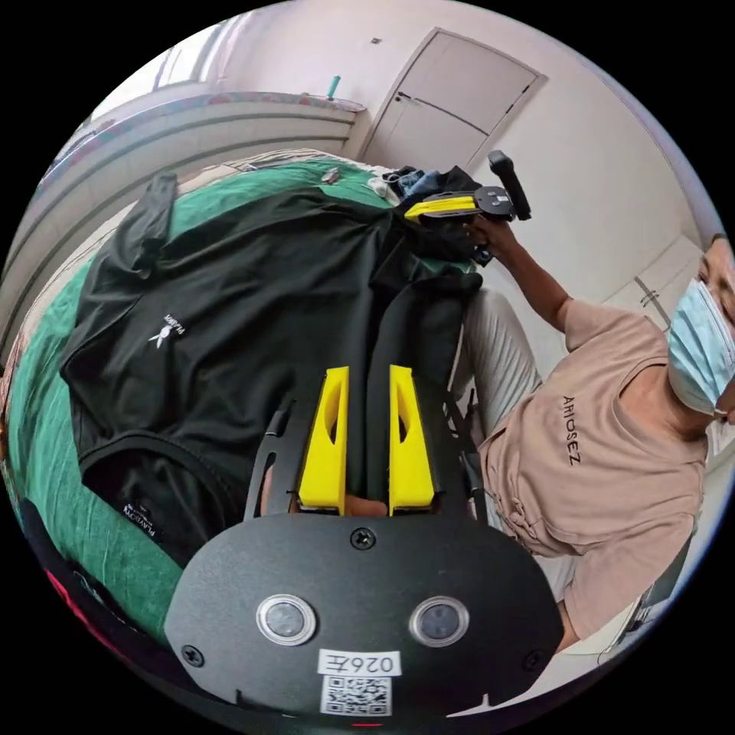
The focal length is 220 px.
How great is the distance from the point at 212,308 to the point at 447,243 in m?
0.64

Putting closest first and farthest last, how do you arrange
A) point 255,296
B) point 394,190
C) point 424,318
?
point 255,296
point 424,318
point 394,190

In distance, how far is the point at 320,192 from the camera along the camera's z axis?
470 millimetres

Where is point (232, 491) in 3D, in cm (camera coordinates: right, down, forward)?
(-15.2, 12.8, 18.7)

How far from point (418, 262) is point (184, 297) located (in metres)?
0.48

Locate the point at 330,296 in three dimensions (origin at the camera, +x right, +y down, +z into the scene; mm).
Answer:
(-70, -135, 355)

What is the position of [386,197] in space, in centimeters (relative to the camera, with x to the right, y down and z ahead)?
(5.5, -63.7, 62.3)

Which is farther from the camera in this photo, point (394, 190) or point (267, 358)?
point (394, 190)

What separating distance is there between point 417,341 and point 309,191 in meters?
0.52

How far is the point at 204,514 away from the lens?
162 mm

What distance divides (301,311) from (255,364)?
0.371 feet

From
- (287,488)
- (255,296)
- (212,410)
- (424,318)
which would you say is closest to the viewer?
(287,488)

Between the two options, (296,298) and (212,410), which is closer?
(212,410)

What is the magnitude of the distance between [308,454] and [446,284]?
1.525 feet

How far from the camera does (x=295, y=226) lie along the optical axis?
1.280 feet

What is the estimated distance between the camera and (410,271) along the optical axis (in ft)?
1.47

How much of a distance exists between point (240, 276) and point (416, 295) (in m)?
0.32

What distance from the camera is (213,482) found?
0.18 m

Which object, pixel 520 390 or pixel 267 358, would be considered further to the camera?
pixel 520 390

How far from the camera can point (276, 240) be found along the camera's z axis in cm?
36.2

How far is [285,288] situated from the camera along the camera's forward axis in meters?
0.33

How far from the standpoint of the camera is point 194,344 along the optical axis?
0.752 feet

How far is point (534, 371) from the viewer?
0.46 metres
